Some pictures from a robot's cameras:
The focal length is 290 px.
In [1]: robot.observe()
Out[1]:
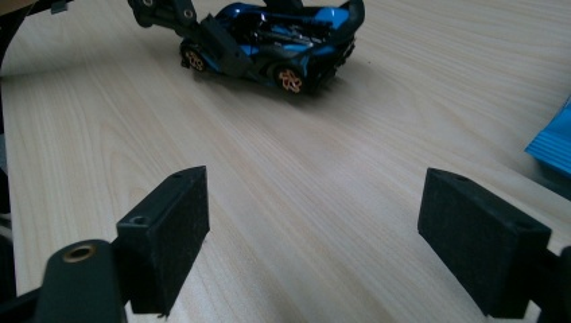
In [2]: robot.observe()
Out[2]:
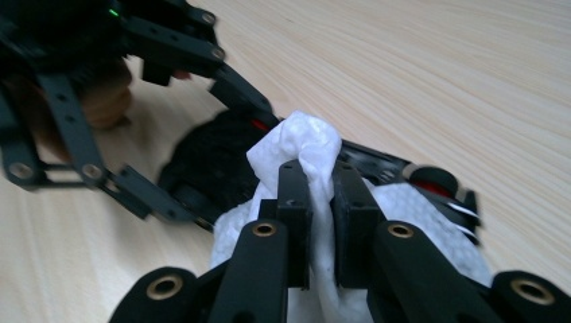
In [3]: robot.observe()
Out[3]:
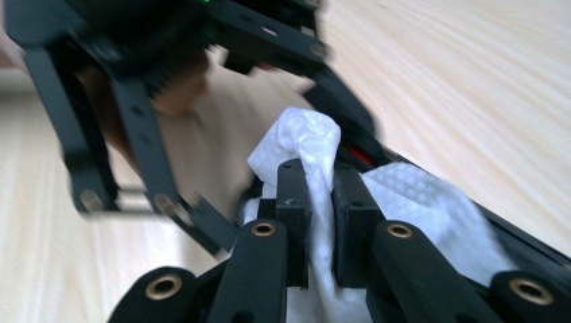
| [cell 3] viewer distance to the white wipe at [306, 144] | 0.084 m |
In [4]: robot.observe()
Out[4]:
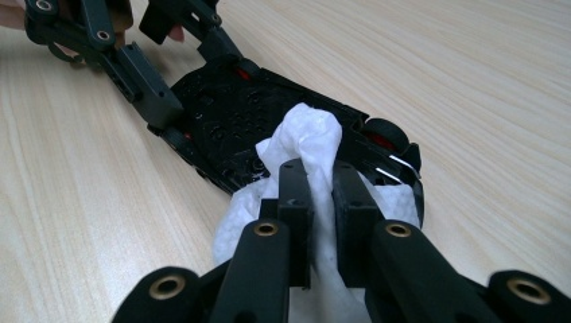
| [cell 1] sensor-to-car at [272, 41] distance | 0.198 m |
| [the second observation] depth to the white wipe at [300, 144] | 0.088 m |
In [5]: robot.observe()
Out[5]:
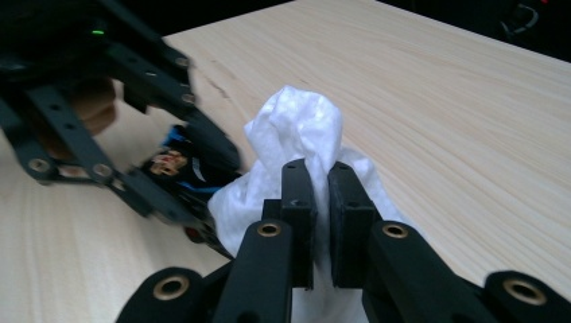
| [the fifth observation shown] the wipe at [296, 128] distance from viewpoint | 0.111 m |
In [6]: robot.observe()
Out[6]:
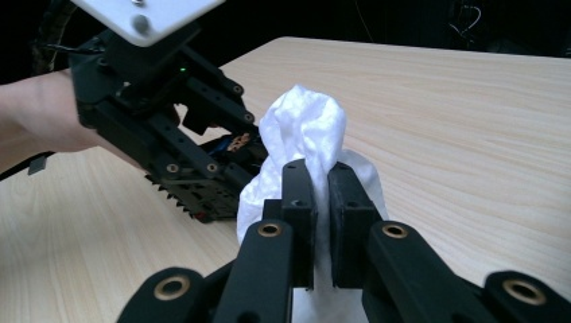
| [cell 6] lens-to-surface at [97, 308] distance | 0.217 m |
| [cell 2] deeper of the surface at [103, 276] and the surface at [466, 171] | the surface at [466, 171] |
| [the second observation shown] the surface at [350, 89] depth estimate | 0.227 m |
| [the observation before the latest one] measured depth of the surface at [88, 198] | 0.216 m |
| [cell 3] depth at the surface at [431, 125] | 0.178 m |
